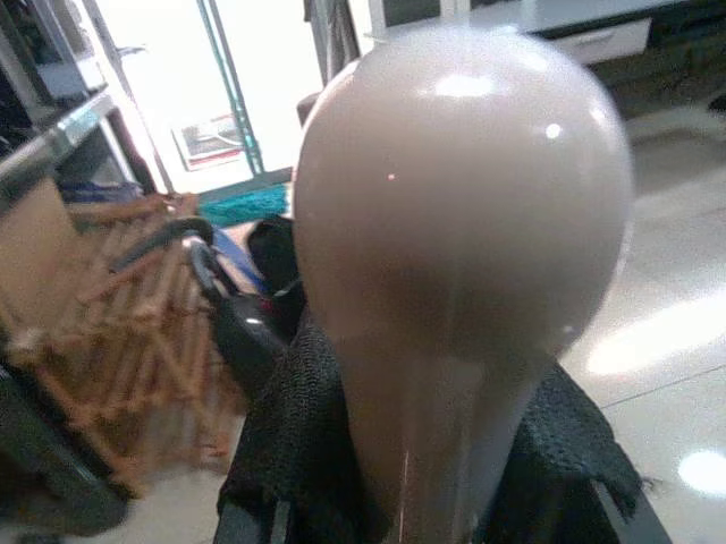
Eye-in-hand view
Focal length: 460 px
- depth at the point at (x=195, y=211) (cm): 120
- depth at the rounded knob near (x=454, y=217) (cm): 4
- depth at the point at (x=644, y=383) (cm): 102
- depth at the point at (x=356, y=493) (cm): 6
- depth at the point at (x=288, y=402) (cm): 6
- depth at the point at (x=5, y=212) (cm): 89
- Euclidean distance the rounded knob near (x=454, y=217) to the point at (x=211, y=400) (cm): 116
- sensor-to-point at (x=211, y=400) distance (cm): 109
